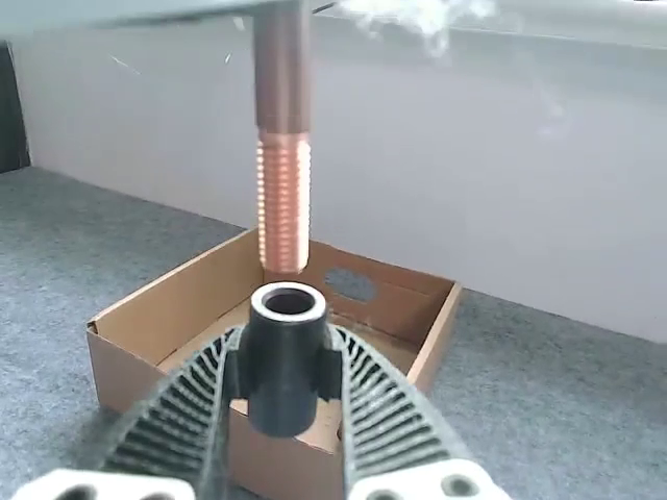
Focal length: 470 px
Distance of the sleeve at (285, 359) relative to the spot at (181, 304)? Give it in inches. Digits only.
10.8
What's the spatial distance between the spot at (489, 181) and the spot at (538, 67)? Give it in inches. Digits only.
4.0
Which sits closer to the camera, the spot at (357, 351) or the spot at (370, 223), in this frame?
spot at (357, 351)
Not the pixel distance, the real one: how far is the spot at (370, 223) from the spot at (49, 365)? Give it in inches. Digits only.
12.2
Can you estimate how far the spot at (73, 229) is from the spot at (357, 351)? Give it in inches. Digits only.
21.3
